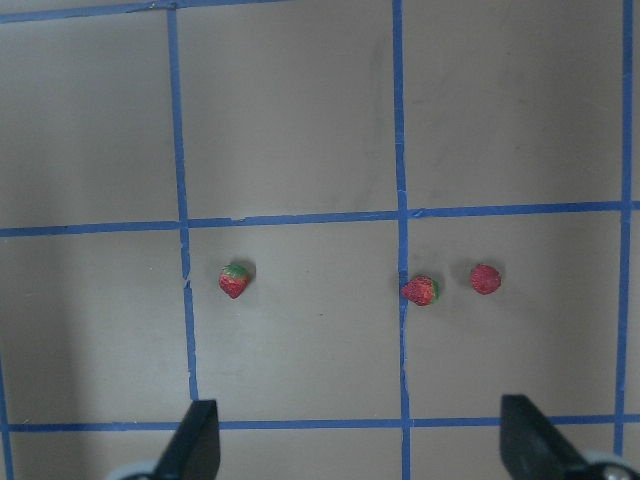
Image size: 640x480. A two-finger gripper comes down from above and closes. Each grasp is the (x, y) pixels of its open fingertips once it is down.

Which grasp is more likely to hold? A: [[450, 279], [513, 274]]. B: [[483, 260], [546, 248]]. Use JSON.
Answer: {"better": "A", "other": "finger_hits_object"}

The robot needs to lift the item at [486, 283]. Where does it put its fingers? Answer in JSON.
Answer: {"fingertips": [[468, 297], [496, 257]]}

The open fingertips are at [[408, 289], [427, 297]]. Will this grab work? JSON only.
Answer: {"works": false, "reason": "too_narrow"}

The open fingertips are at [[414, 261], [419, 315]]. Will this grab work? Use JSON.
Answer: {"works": true}

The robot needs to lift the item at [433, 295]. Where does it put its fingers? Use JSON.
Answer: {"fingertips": [[418, 265], [420, 311]]}

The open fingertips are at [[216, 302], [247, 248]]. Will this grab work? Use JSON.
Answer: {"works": true}

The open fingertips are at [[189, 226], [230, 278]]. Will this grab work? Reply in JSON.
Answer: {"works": false, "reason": "finger_hits_object"}

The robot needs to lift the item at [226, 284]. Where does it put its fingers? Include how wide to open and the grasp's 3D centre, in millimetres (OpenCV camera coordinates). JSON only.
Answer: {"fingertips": [[221, 259], [251, 297]], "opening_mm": 53, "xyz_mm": [-93, 41, 513]}

